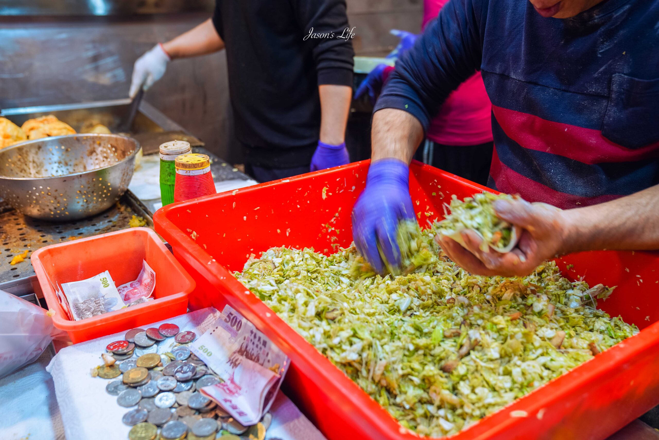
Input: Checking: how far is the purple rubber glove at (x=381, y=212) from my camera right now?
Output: It's about 34.0 in away.
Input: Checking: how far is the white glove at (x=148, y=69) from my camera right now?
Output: It's about 63.1 in away.
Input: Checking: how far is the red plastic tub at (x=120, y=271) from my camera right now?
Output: It's about 35.0 in away.
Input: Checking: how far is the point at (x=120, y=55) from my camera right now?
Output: It's about 77.3 in away.
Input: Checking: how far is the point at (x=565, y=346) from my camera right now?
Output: It's about 28.1 in away.
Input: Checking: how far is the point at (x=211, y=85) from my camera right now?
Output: It's about 88.7 in away.
